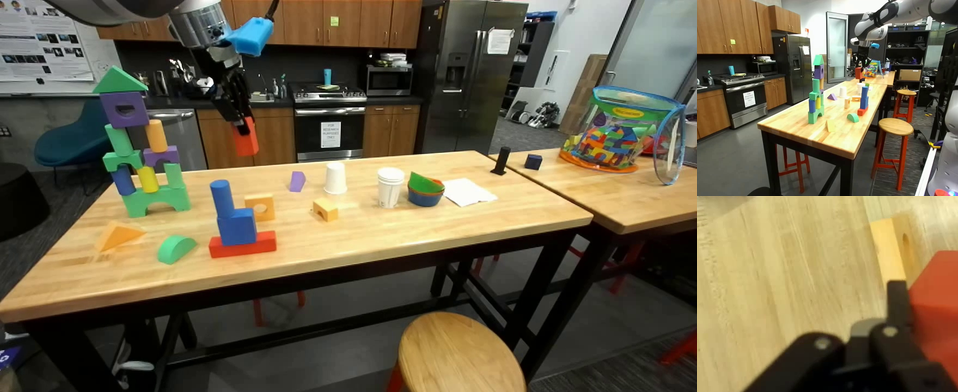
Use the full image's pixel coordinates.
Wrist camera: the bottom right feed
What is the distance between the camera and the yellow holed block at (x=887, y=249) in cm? about 38.1 cm
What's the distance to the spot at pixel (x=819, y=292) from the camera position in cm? about 50.1 cm
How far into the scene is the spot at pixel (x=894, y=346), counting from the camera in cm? about 11.7 cm
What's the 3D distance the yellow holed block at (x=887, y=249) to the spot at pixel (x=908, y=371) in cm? about 29.1 cm
